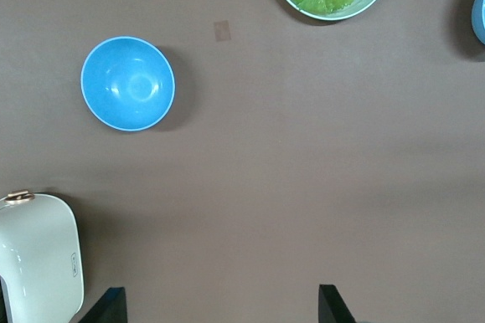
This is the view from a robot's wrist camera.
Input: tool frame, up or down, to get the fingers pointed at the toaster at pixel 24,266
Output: Move down.
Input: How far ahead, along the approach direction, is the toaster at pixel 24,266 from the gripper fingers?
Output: Close to 0.247 m.
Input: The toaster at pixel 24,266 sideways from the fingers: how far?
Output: Something like 0.276 m to the left.
